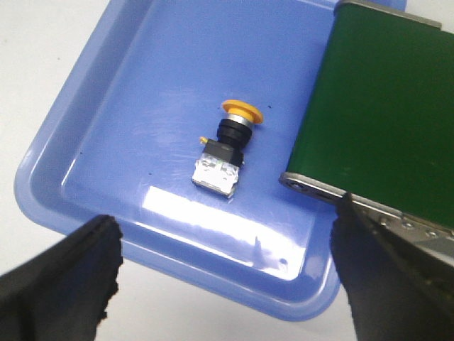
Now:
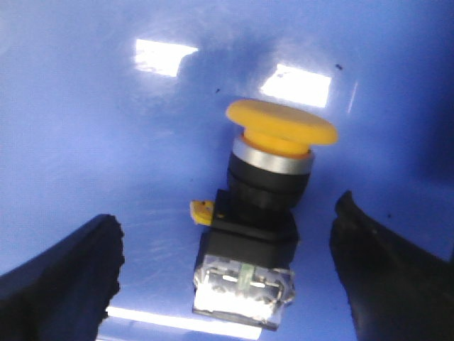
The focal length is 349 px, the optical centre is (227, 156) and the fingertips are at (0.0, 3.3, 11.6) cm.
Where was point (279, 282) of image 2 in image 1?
[232, 171]
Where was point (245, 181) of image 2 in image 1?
[225, 125]
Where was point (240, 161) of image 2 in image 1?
[224, 119]
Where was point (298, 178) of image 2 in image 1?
[247, 128]
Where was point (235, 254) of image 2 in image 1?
[215, 154]
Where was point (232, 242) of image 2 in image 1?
[215, 149]
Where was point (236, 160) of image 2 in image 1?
[223, 120]
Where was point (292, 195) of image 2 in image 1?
[244, 135]
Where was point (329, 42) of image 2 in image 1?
[266, 97]
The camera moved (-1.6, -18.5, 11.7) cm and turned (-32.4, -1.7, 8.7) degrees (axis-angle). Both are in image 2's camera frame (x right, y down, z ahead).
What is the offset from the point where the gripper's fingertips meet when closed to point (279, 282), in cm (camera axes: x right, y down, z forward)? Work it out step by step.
In image 1: (232, 171)
Lens distortion: small
Corrected for the turn = (232, 171) rotated by (32.4, 1.7, -8.7) degrees = (230, -46)
Shift in y = -46 − 282 = -328 px
Pixels from centre = -46 − 156 = -202 px
Depth = (focal length × move down − pixels from centre × move ahead) ÷ shift = (349 × (-18.5) − (-202) × 11.7) ÷ (-328) = (-6456.5 − (-2363.4)) ÷ (-328) = -4093.1 ÷ (-328) = 12.5 cm
Right of the camera = (x − centre x) × depth ÷ focal length = (279 − 227) × 12.5 ÷ 349 = 1.9 cm
Down from the camera = (y − centre y) × depth ÷ focal length = (282 − 156) × 12.5 ÷ 349 = 4.5 cm
Offset = (right, down, depth) − fingertips = (1.9, 4.5, 12.5) − (0.0, 3.3, 11.6) = (1.9, 1.2, 0.9) cm
Between the fingers? maybe
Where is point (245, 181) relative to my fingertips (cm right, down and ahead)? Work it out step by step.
In image 1: (225, 125)
Lens distortion: small
Corrected for the turn = (225, 125) rotated by (32.4, 1.7, -8.7) degrees = (213, -111)
Shift in y = -111 − 181 = -292 px
Pixels from centre = -111 − 156 = -267 px
Depth = (focal length × move down − pixels from centre × move ahead) ÷ shift = (349 × (-18.5) − (-267) × 11.7) ÷ (-292) = (-6456.5 − (-3123.9)) ÷ (-292) = -3332.6 ÷ (-292) = 11.4 cm
Right of the camera = (x − centre x) × depth ÷ focal length = (245 − 227) × 11.4 ÷ 349 = 0.6 cm
Down from the camera = (y − centre y) × depth ÷ focal length = (181 − 156) × 11.4 ÷ 349 = 0.8 cm
Offset = (right, down, depth) − fingertips = (0.6, 0.8, 11.4) − (0.0, 3.3, 11.6) = (0.6, -2.5, -0.2) cm
Between the fingers? no
